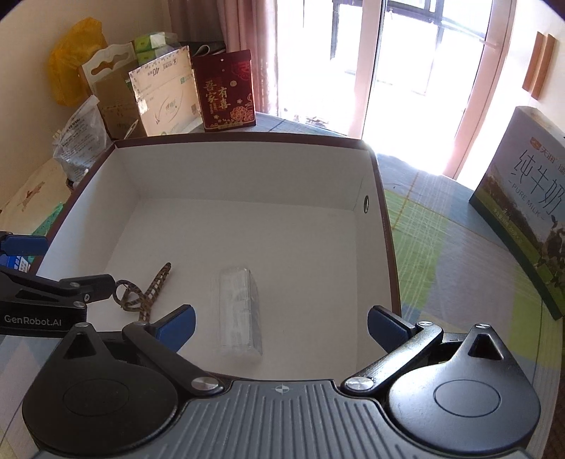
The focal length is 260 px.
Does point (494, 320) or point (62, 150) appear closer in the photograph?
point (494, 320)

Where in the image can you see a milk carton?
(526, 208)

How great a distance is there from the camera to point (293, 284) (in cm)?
28.8

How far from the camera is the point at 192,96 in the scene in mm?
1141

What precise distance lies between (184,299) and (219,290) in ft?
0.14

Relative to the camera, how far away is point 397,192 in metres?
0.39

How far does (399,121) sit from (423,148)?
0.719 feet

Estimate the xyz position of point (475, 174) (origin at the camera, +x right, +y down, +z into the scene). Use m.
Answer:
(1.131, -0.408, 1.195)

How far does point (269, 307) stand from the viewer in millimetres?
274

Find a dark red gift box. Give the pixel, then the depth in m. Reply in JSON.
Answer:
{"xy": [226, 94], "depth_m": 0.427}

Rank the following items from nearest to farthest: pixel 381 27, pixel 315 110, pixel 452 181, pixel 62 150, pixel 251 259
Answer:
pixel 251 259, pixel 452 181, pixel 62 150, pixel 381 27, pixel 315 110

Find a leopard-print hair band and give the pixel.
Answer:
(145, 297)

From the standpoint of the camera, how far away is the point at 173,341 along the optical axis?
0.10m

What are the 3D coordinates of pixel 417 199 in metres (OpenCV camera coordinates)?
(0.221, -0.074, 0.385)

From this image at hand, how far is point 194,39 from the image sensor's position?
4.045ft

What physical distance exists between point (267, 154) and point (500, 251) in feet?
1.28

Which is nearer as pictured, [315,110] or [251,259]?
[251,259]

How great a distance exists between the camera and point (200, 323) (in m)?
0.26

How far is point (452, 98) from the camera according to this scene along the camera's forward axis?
1012mm

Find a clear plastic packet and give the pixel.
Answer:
[238,311]

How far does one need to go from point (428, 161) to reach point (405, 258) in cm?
143.8
